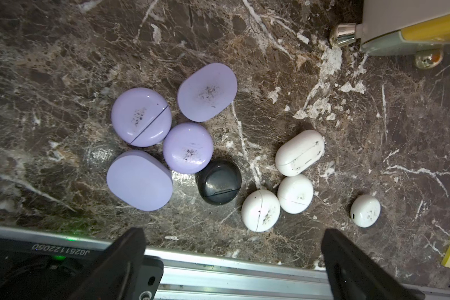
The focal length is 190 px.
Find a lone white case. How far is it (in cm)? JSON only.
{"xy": [365, 211], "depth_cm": 28.8}
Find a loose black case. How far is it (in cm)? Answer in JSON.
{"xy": [219, 182], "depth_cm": 20.0}
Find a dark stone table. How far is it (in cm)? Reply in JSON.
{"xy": [290, 20], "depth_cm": 21.1}
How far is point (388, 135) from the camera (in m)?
0.299
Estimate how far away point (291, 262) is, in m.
0.287
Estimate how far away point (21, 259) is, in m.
0.163
